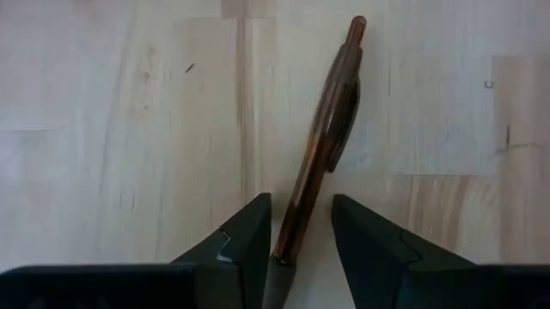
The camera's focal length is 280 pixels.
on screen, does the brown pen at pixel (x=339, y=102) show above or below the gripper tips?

Above

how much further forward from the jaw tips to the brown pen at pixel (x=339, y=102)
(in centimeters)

0.8

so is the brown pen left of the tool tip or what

No

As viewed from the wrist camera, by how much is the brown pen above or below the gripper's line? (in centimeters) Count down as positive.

-3.9

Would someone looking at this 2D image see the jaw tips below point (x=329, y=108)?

Yes

